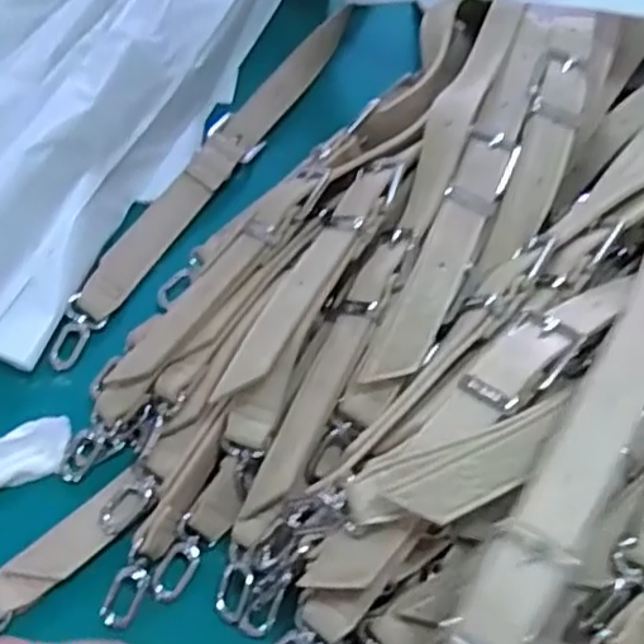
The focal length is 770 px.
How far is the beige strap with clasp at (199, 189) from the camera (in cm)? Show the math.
Edge pixels: (348, 7), (49, 362)
Real size ~ 30.3 cm
Apparent size = sqrt((348 - 49)**2 + (362 - 7)**2) = 464 px
Depth = focal length * real size / apparent size = 770 * 30.3 / 464 = 50.3 cm
